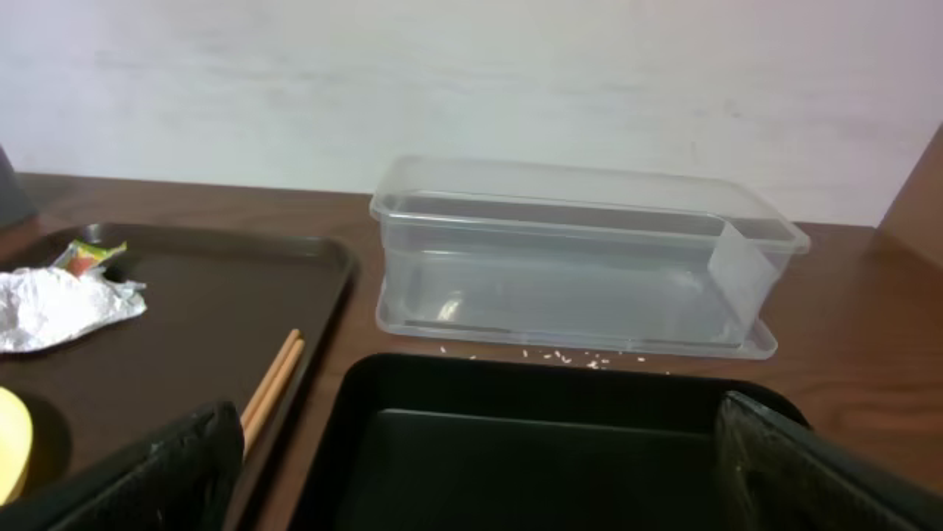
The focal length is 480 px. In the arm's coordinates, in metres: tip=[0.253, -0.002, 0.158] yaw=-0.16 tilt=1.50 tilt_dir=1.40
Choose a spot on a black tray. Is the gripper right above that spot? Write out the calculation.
Black tray: at (473, 444)
Where the gripper would land: below the image
Error right in the image: about 0.010 m
Error up in the image: about 0.136 m
Image right, in the arm's axes = (cos(yaw), sin(yaw)) = (cos(-0.16), sin(-0.16)) = (0.987, -0.159)
Image up, in the arm's axes = (-sin(yaw), cos(yaw)) = (0.159, 0.987)
Move = error right * image right + error up * image up = 0.010 * (0.987, -0.159) + 0.136 * (0.159, 0.987) = (0.031, 0.133) m
Target = tip + move = (0.253, -0.002) + (0.031, 0.133) = (0.284, 0.131) m
Distance to move = sqrt(0.031^2 + 0.133^2) = 0.137 m
Lined up (within 0.02 m)? 0.137 >= 0.02, so no
